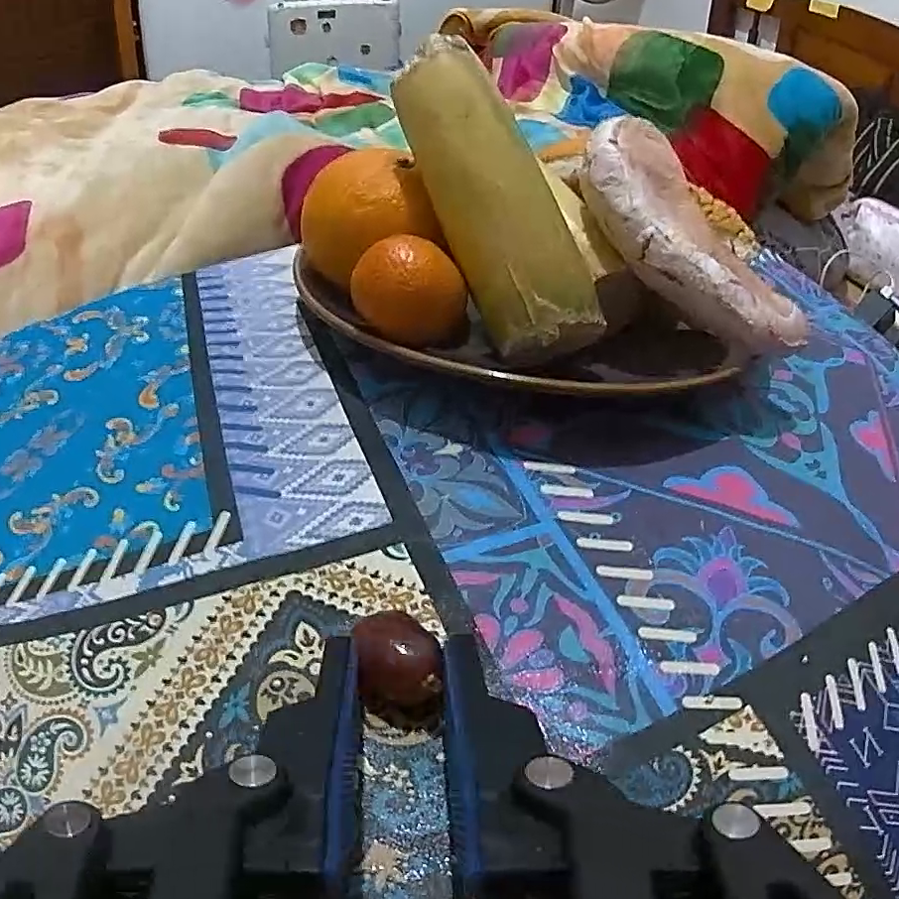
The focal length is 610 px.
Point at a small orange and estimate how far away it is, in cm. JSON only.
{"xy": [410, 293], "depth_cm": 17.1}
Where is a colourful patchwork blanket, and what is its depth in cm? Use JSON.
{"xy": [18, 212], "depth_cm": 40.5}
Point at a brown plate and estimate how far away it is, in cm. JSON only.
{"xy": [658, 355], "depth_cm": 20.1}
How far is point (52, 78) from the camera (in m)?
1.694
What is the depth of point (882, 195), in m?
0.702
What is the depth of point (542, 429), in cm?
18.6
